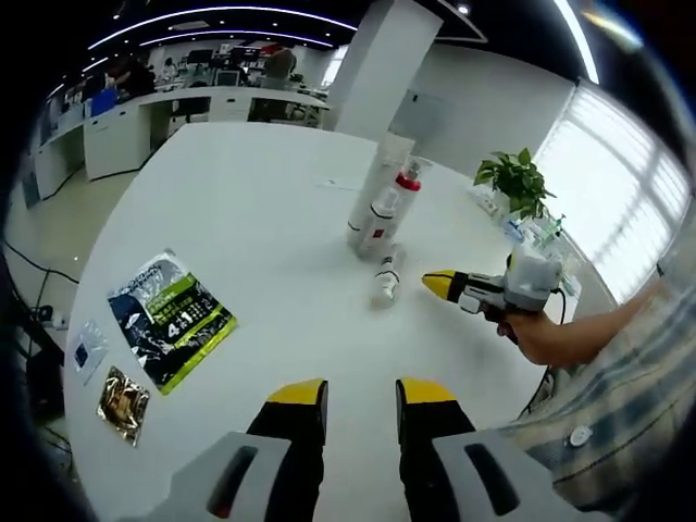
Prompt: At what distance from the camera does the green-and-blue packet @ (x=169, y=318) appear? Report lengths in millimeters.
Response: About 178 mm.

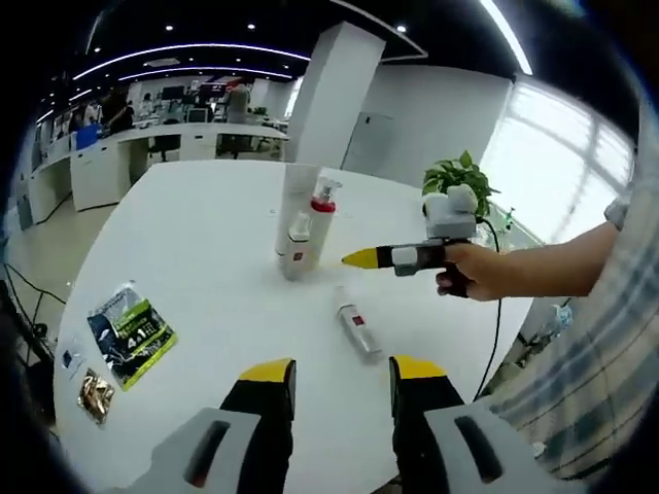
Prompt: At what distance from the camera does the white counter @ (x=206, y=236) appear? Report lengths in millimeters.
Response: About 387 mm.

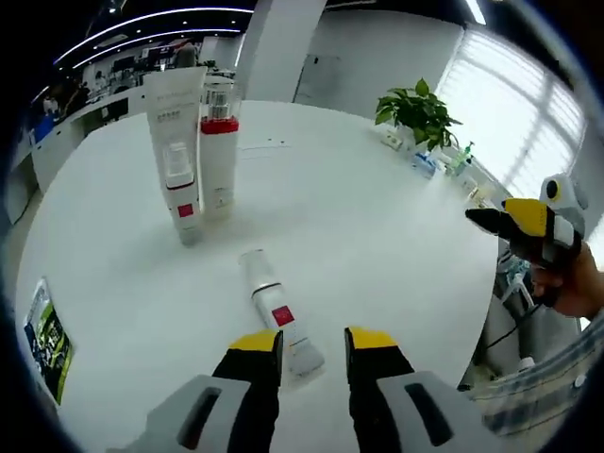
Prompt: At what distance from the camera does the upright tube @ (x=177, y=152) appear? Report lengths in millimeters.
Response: About 129 mm.

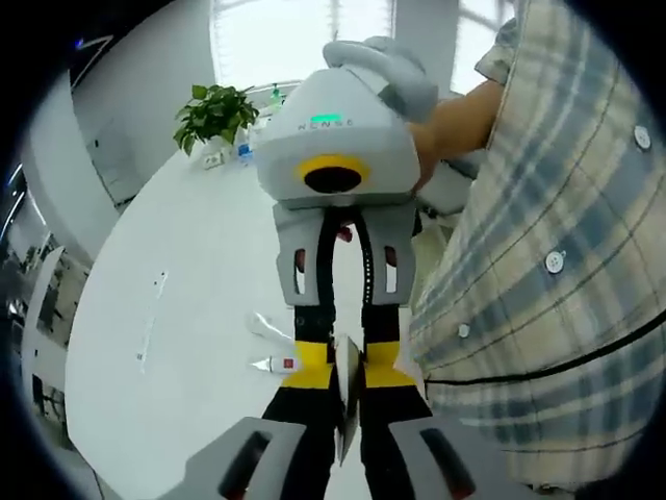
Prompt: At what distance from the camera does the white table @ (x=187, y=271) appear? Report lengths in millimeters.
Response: About 437 mm.

